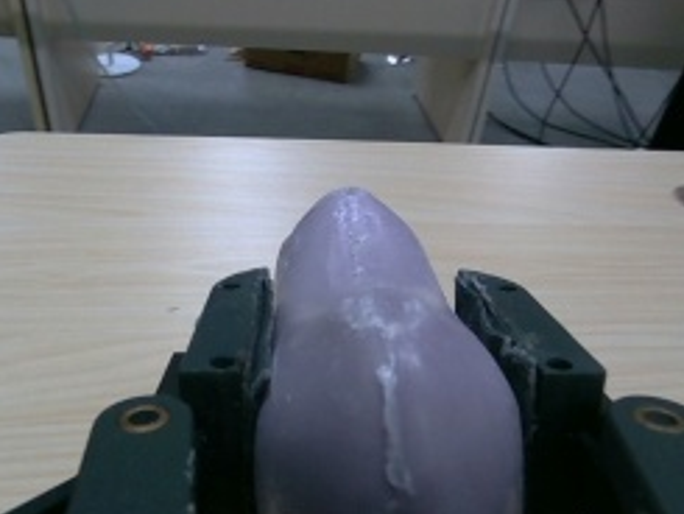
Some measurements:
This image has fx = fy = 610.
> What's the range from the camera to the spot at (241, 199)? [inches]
16.2 inches.
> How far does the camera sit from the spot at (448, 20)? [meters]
1.818 meters.
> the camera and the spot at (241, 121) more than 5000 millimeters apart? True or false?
False.
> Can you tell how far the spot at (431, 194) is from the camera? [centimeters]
44.6 centimeters.
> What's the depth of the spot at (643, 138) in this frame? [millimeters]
1993 millimeters.
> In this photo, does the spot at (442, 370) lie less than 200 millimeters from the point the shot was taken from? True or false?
True.
